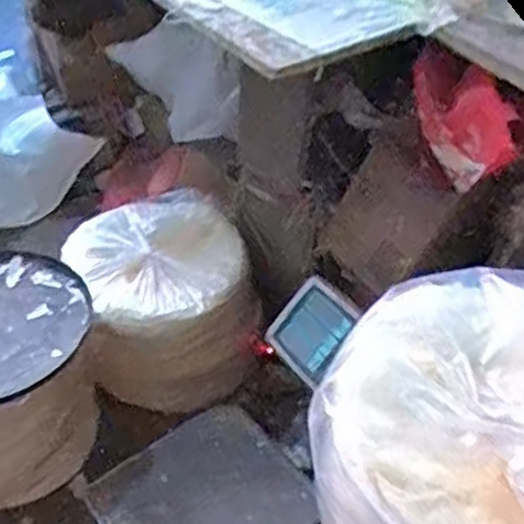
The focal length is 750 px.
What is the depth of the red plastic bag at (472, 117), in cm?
112.9
